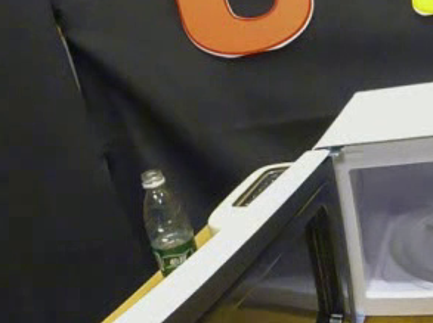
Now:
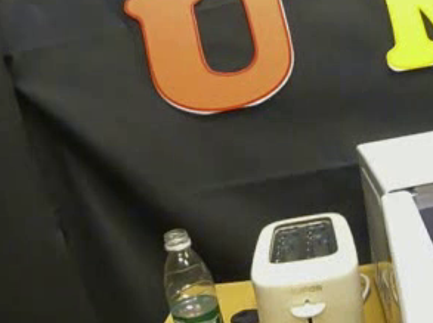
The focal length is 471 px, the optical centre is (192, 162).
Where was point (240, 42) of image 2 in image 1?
out of view
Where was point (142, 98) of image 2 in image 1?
[175, 43]
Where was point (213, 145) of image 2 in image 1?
[241, 86]
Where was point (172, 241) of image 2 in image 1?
[148, 179]
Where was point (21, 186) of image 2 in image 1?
[69, 126]
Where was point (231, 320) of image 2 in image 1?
hidden
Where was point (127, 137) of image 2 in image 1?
[162, 81]
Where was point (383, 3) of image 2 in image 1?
out of view
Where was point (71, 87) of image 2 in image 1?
[112, 37]
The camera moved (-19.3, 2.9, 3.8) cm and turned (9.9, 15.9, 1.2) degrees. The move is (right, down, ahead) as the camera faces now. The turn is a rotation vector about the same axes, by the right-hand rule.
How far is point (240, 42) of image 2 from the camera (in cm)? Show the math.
Same point in image 1: out of view, so can't triangulate
Estimated depth ≈ 81.1 cm
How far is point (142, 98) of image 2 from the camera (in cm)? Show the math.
Same point in image 1: (175, 43)
Lens distortion: too large to triangulate
Estimated depth ≈ 83.1 cm
